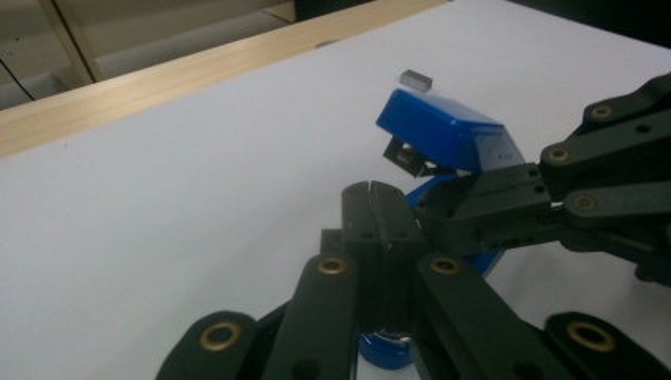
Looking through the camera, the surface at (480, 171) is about 11.1 centimetres away.
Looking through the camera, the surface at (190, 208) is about 18.4 centimetres away.
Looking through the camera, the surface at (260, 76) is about 28.0 centimetres away.
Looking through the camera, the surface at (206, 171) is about 20.3 centimetres away.
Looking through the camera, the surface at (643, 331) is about 15.0 centimetres away.
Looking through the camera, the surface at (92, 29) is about 110.3 centimetres away.
